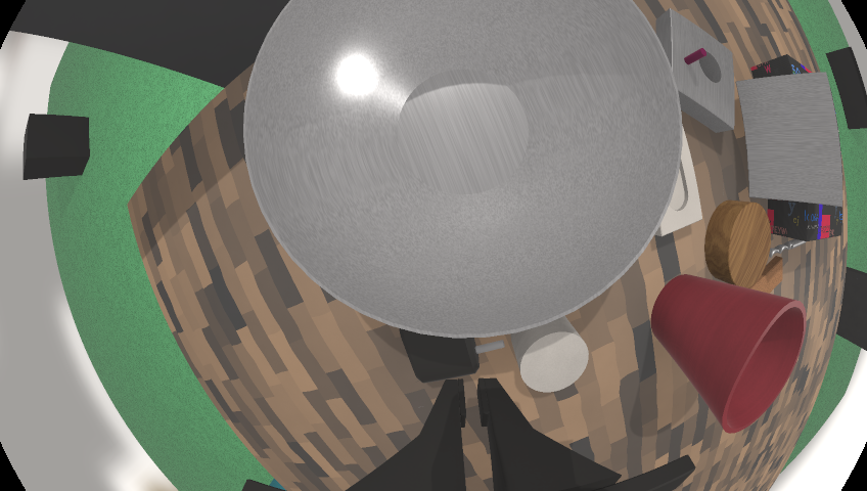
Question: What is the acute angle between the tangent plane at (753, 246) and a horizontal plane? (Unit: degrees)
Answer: 0°.

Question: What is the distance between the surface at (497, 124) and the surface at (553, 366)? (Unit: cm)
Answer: 12.4 centimeters.

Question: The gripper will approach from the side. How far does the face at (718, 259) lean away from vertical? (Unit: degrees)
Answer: 0°.

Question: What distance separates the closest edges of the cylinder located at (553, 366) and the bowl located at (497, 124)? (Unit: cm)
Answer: 3.0 centimeters.

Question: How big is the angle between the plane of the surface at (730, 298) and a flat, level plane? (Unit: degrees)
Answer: 83°.

